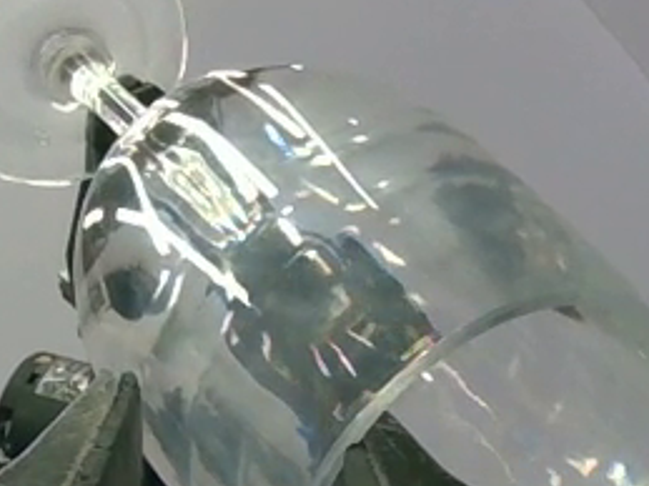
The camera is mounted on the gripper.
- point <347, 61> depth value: 35.8 in
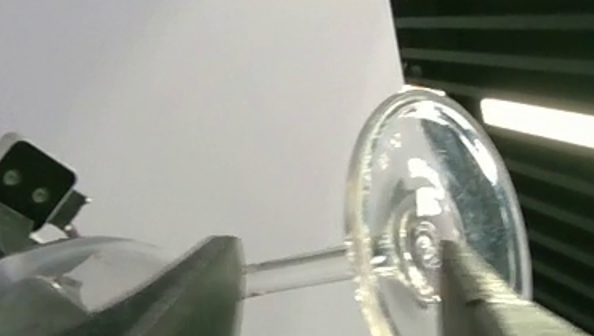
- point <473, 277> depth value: 4.4 in
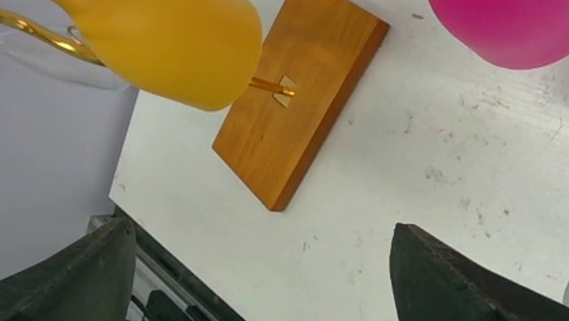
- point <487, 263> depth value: 16.9 in
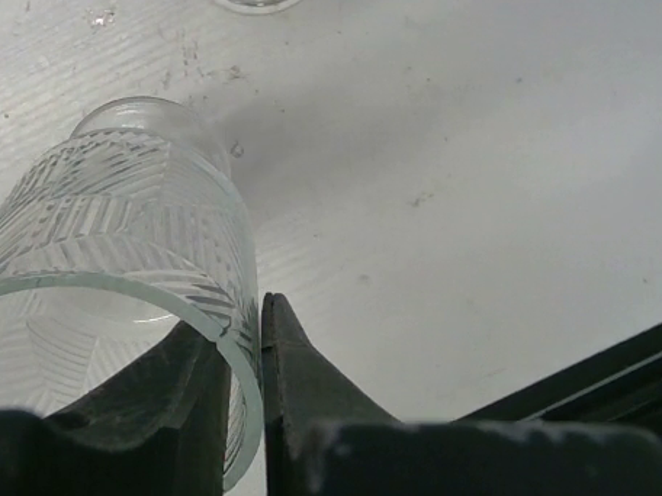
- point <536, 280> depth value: 12.9 in
